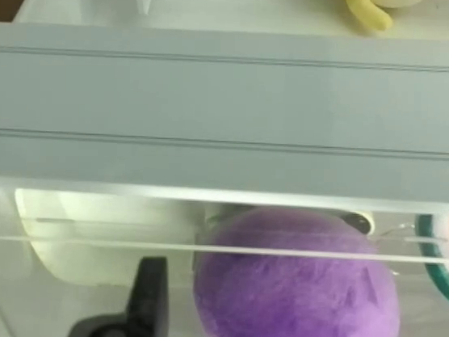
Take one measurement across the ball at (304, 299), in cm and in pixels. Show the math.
Real size ≈ 7.5 cm
Opposite edges: (194, 290), (398, 307)
Size in the image = √((398 − 194)² + (307 − 290)²) = 205 px
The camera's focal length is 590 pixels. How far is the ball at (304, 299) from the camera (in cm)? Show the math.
Distance = focal length × real size ÷ size in the image = 590 × 7.5 ÷ 205 = 21.6 cm
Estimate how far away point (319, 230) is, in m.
0.21
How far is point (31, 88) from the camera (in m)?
0.22
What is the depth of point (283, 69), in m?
0.22
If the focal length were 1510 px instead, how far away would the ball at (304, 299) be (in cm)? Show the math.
Distance = focal length × real size ÷ size in the image = 1510 × 7.5 ÷ 205 = 55.2 cm
